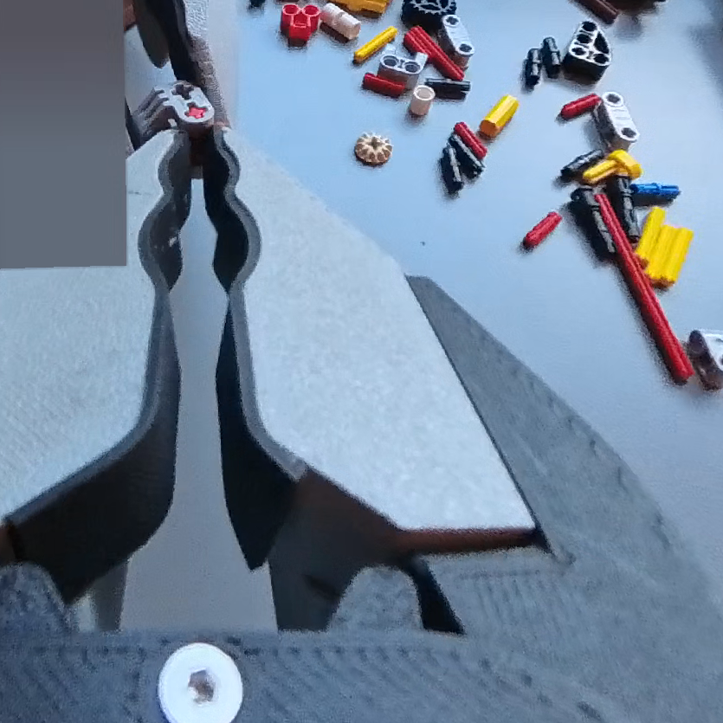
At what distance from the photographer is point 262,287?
0.307 feet

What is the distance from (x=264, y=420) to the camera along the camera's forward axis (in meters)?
0.078

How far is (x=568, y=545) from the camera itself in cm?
7.4

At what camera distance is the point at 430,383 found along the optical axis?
8.6cm

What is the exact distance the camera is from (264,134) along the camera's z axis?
0.782 feet

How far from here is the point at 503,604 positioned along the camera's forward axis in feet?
0.227

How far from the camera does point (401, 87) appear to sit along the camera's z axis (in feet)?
0.834

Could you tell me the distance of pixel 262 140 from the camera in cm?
23.7
